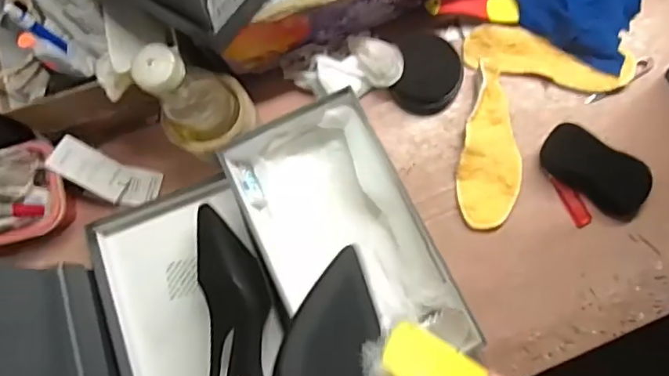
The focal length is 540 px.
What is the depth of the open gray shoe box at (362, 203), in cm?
57.8
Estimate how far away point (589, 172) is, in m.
0.60
